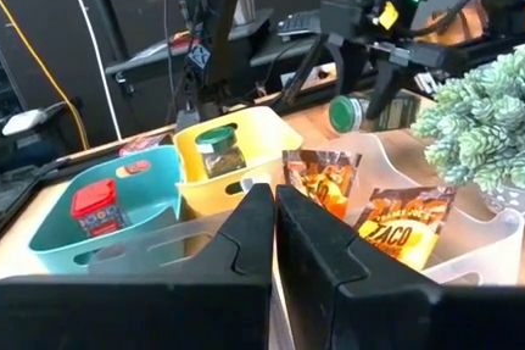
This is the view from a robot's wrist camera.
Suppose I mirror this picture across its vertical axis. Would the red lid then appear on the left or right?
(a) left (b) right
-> b
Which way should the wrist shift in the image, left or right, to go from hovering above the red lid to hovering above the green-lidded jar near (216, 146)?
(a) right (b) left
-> a
